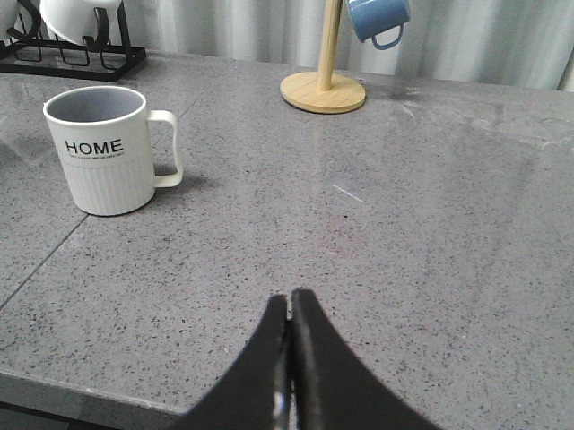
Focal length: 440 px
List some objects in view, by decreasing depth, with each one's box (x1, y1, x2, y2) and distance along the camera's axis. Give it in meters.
1. black dish rack: [0, 2, 146, 82]; 0.742 m
2. wooden mug stand: [281, 0, 366, 114]; 0.651 m
3. white mug: [43, 86, 183, 216]; 0.362 m

